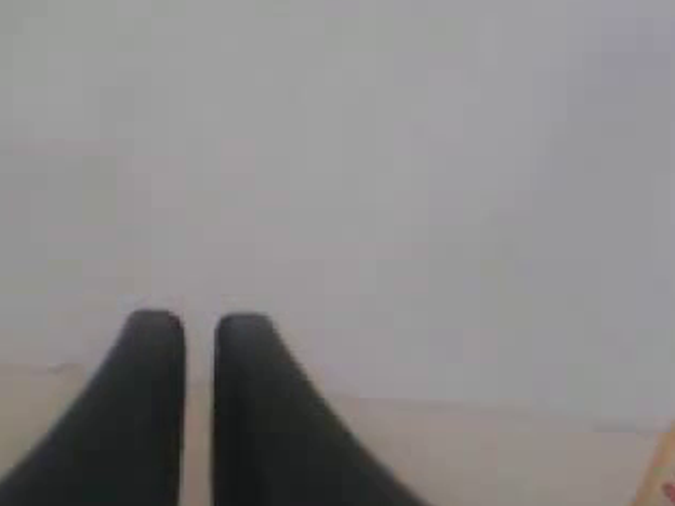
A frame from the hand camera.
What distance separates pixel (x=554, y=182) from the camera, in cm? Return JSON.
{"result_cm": 70.9}

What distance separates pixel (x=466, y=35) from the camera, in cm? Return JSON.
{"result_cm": 63.1}

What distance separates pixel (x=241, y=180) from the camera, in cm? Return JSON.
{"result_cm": 63.7}

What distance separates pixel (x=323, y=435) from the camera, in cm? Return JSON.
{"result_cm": 9.1}

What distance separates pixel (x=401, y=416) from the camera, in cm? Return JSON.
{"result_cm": 79.9}

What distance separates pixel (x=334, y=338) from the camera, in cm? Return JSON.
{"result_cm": 72.1}

